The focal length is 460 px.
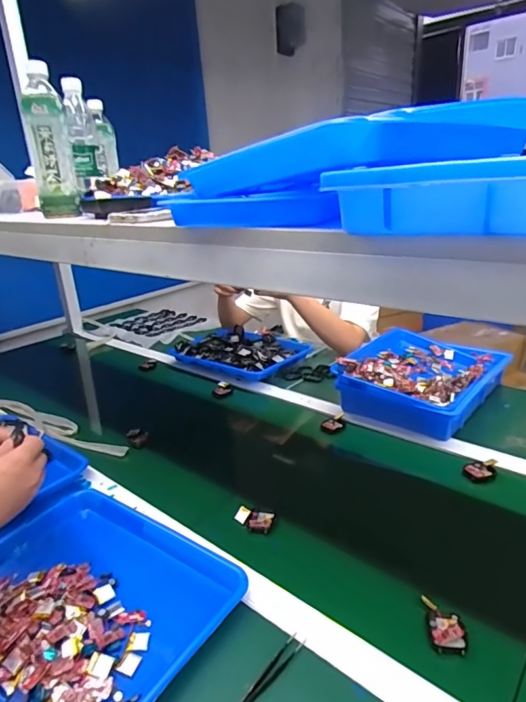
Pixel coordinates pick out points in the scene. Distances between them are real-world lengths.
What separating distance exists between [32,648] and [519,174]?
1.907 ft

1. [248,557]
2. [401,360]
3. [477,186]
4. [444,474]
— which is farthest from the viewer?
[401,360]

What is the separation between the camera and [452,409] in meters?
0.79

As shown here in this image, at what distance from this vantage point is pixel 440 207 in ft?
0.94

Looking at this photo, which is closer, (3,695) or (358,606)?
(3,695)

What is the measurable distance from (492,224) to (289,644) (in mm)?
442

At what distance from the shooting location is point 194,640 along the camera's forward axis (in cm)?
46.0

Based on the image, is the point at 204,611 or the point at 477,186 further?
the point at 204,611

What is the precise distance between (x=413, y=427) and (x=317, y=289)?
492 mm

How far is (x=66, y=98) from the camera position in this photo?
77.6 cm

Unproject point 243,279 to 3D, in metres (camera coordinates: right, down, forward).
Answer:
(-0.019, -0.072, 0.465)

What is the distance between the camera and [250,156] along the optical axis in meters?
0.40

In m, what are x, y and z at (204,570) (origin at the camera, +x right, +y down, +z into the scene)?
(-0.069, 0.262, 0.552)

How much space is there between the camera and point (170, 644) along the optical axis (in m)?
0.48

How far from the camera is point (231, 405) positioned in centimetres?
108.9

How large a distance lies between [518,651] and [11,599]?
53.9cm

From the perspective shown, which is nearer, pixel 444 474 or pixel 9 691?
pixel 9 691

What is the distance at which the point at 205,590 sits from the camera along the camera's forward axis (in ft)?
1.74

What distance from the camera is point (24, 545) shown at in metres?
0.63

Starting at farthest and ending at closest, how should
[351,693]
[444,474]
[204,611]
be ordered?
1. [444,474]
2. [204,611]
3. [351,693]

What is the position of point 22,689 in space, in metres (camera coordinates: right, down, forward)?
(-0.231, 0.325, 0.445)

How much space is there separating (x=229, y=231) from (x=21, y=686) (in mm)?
480

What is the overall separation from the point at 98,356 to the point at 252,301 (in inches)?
20.08
